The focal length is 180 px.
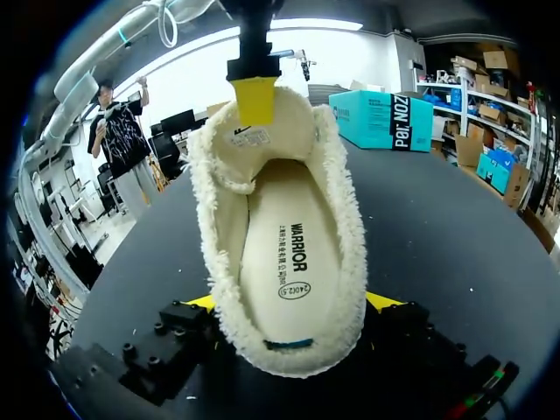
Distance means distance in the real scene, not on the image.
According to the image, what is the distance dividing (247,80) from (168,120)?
10.014 ft

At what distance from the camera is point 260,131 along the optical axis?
11.7 centimetres

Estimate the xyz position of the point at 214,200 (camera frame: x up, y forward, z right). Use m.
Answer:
(0.012, 0.089, -0.040)

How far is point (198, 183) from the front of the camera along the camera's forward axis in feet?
0.293

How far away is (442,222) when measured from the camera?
0.152m

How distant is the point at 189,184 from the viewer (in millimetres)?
333

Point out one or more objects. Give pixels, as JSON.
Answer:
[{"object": "tongue", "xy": [249, 145]}]

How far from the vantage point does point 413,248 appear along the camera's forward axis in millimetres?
132

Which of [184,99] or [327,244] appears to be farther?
[184,99]

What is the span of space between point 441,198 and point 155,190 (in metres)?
2.091

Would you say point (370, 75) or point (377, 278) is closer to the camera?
point (377, 278)

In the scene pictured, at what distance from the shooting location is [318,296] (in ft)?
0.272

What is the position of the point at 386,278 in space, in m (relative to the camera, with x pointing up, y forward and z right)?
(-0.040, 0.115, 0.067)

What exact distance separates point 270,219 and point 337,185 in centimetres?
6.9

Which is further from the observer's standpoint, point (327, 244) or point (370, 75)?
point (370, 75)

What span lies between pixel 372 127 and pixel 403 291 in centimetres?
38.1

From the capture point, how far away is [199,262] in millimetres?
150

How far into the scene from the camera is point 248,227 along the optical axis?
0.138m
